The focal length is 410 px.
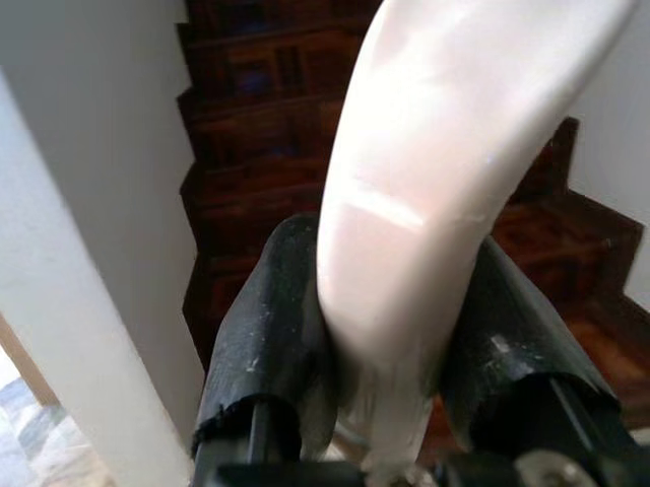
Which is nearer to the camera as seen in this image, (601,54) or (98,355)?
(601,54)

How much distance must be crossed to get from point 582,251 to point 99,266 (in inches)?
35.74

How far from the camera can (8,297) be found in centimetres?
51.2

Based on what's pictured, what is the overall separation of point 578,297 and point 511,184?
0.944m

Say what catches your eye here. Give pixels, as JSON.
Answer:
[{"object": "dustpan", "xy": [427, 203]}]

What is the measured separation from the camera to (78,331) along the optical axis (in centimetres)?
54.1

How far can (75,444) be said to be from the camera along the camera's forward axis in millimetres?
1078

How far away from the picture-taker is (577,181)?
0.976 m

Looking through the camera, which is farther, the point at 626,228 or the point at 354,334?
the point at 626,228

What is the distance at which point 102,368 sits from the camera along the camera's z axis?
1.875ft

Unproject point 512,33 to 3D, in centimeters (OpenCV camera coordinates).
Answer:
(3.4, -3.7, 7.5)

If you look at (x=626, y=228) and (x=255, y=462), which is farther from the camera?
(x=626, y=228)

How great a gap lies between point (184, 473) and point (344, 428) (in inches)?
29.55

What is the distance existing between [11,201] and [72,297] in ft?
0.442

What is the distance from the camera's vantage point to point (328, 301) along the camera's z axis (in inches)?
2.54

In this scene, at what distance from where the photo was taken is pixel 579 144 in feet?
3.120

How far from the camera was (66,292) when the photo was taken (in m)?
0.514

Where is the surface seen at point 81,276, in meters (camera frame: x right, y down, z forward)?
(-0.301, 0.047, 0.504)
